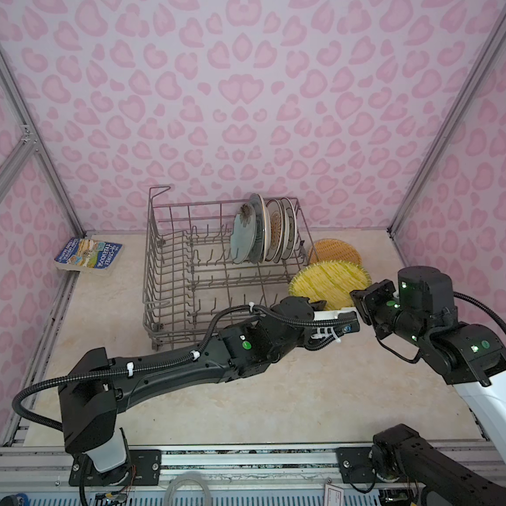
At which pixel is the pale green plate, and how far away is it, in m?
(243, 229), 1.079 m
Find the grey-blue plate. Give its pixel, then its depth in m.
(257, 199), 0.957 m
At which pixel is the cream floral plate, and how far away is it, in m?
(287, 206), 0.978 m
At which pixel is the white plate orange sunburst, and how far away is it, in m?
(277, 225), 0.966 m
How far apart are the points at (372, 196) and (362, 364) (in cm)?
58.5
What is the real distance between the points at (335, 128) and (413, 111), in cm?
21.3
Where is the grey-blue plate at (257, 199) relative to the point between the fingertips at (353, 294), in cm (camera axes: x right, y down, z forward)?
-17.6, -24.9, 25.6
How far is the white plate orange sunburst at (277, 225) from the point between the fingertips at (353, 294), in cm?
33.7
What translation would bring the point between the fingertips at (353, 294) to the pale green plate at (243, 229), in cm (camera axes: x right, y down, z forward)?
-20.7, -17.4, 37.7
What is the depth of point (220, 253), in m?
1.04
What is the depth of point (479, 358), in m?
0.43
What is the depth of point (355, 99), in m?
0.91
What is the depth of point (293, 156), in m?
1.04
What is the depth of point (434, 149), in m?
0.99
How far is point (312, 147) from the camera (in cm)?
101.7
